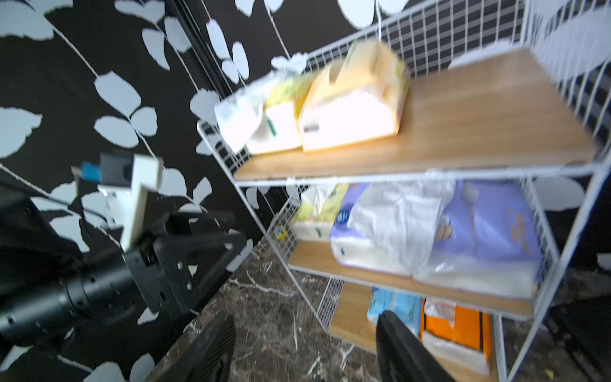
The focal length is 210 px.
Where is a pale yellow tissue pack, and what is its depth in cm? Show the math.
Position in the image: (353, 105)
Opposite edges: (346, 56), (360, 141)
Size in the image = sqrt((360 - 346)**2 + (141 - 56)**2) = 86 px
Physical size ~ 7.8 cm
Distance from the camera = focal length * physical size / size in the image = 210 * 7.8 / 86 = 19.0 cm
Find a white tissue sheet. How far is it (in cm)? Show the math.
Position in the image: (395, 214)
Opposite edges: (359, 198), (437, 228)
Size in the image = sqrt((437 - 359)**2 + (228 - 198)**2) = 84 px
Physical size ~ 8.9 cm
Distance from the camera = focal length * physical size / size in the image = 210 * 8.9 / 84 = 22.2 cm
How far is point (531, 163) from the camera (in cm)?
11.6
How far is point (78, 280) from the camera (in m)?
0.195
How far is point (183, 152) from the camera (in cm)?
65.3
